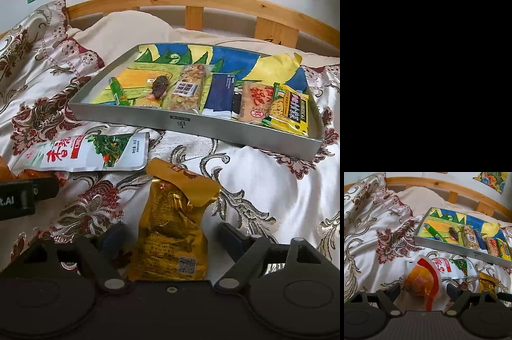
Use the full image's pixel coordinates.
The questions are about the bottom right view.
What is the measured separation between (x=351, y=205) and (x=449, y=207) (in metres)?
0.47

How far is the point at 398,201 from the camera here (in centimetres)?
37.4

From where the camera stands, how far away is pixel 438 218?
1.330 feet

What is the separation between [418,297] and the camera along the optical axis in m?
0.16

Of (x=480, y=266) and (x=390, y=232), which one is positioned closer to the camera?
(x=480, y=266)

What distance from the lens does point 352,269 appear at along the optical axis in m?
0.15

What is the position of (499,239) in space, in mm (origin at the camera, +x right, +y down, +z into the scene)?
(291, -72, 303)

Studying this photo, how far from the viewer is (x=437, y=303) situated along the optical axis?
15.2 centimetres

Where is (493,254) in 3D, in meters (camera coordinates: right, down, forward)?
(0.219, -0.009, 0.265)

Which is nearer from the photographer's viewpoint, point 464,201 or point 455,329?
point 455,329

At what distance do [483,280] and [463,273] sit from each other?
0.06m

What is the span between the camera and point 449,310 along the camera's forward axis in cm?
6.0

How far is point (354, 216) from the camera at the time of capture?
10.26 inches

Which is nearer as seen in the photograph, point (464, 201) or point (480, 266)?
point (480, 266)

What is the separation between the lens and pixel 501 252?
0.25 meters

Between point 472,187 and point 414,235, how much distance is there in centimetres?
53.9

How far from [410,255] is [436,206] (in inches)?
12.98
